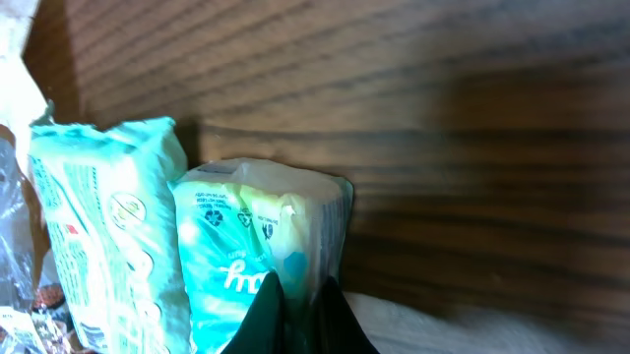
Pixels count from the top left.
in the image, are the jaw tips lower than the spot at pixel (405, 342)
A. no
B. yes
A
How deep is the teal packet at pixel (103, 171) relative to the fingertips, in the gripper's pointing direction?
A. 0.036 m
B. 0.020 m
B
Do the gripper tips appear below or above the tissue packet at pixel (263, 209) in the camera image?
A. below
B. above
A
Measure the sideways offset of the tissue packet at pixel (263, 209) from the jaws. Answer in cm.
1.2 cm left.
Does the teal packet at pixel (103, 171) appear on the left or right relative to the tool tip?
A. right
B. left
B
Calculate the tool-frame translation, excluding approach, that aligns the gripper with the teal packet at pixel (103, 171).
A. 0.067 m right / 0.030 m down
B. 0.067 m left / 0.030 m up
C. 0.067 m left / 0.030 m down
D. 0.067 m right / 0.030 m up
B
